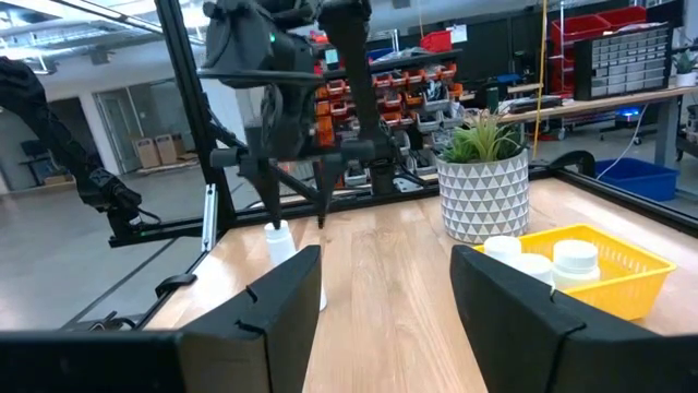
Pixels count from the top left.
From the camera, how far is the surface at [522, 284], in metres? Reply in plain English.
Roughly 0.08 metres.

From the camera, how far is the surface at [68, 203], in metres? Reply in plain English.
Roughly 5.39 metres.

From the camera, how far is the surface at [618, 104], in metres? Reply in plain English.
Roughly 2.29 metres.

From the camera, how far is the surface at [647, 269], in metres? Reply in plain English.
Roughly 0.33 metres.

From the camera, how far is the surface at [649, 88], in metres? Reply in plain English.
Roughly 2.37 metres.

